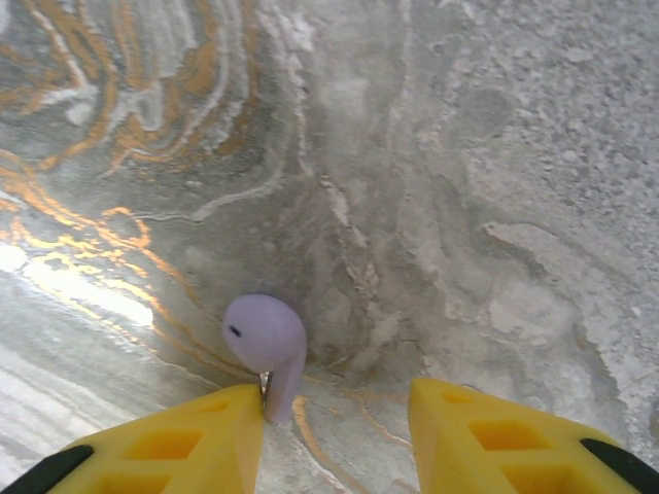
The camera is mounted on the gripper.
Seen from the camera, the surface at x=513, y=54 lies at a depth of 8.1 cm.
Checking the surface at x=574, y=337 against the surface at x=76, y=263, the farther from the camera turns out to be the surface at x=574, y=337.
The distance between the lens and the surface at x=189, y=318 is 8.7 cm.
Relative to the camera, the surface at x=309, y=308 sits at a depth of 9.1 cm.
Taking depth into account, the surface at x=307, y=314 and the surface at x=76, y=263 are 4.9 cm apart.
The distance between the lens and the surface at x=491, y=270 is 9.4 cm.
